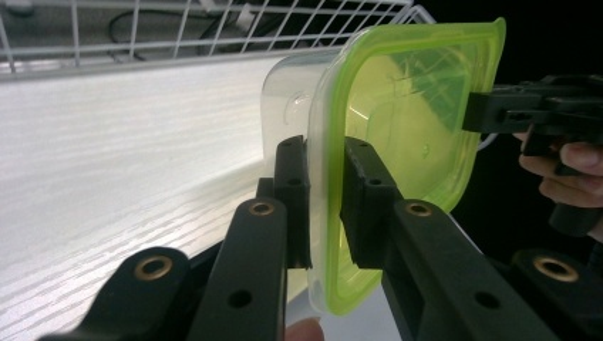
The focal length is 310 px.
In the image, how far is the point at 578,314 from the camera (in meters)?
0.049

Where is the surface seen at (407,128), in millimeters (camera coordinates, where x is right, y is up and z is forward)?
(61, 24, 176)

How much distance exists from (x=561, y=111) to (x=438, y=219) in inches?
6.41

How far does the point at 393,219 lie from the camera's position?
7.5cm

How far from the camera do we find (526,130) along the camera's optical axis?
0.610 feet

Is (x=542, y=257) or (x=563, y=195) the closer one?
(x=542, y=257)

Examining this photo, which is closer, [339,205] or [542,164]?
[339,205]

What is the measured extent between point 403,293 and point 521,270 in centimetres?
2.5

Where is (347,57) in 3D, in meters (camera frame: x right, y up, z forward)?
(0.015, 0.035, 0.095)

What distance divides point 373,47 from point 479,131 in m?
0.121

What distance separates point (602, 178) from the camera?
0.657 ft

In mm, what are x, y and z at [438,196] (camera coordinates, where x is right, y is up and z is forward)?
(97, -19, 215)

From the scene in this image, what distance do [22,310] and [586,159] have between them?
393 millimetres

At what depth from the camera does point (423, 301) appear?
0.067 metres

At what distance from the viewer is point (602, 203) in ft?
0.698

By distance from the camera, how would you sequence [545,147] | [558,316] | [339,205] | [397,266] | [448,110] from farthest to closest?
[545,147] → [448,110] → [339,205] → [397,266] → [558,316]

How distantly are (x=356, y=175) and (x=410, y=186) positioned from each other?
124 mm

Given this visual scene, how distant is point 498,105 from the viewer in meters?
0.179

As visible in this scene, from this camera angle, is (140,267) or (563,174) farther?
(563,174)

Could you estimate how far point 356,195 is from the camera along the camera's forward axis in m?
0.084

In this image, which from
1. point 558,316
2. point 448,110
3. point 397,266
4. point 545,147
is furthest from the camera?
point 545,147

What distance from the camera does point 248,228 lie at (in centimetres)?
6.8

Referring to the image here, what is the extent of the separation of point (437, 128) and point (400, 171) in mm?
36
